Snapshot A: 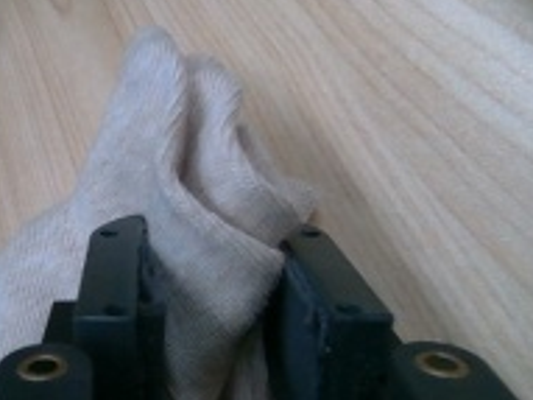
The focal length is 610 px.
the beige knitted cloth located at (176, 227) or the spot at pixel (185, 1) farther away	the spot at pixel (185, 1)
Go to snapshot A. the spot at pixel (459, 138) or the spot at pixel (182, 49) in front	the spot at pixel (459, 138)
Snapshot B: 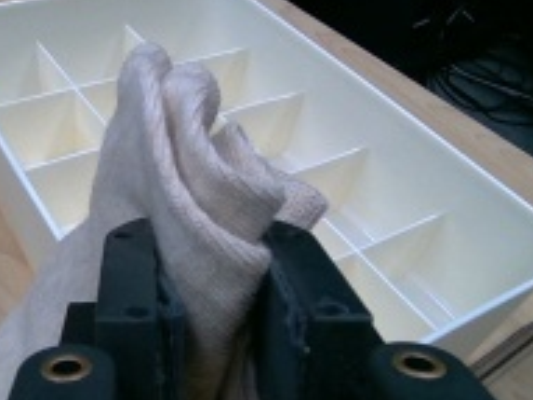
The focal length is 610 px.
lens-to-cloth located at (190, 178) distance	98mm
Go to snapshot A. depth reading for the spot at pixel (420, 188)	118mm
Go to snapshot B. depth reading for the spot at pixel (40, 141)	348mm
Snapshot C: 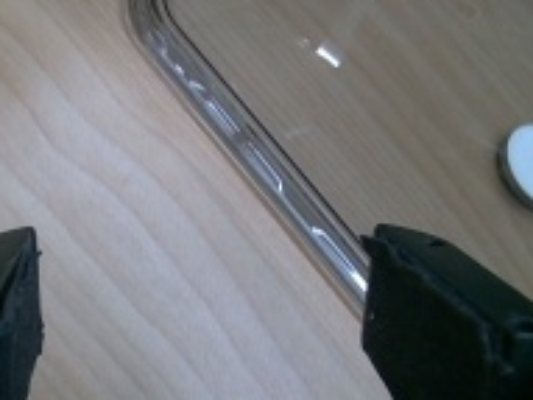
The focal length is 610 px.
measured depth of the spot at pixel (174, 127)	200mm
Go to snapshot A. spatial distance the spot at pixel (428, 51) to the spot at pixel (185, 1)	65mm
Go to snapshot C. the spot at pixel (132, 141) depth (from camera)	191mm
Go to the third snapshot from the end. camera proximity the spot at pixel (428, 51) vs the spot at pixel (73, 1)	the spot at pixel (428, 51)
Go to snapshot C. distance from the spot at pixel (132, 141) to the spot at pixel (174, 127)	16mm
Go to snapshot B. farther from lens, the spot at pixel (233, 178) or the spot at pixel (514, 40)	the spot at pixel (514, 40)
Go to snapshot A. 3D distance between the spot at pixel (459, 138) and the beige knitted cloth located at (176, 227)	61mm
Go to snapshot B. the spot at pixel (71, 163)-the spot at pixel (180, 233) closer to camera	the spot at pixel (180, 233)
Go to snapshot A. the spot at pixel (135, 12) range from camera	166mm
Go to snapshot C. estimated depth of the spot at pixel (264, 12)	235mm
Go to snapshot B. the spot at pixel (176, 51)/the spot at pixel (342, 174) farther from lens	the spot at pixel (176, 51)
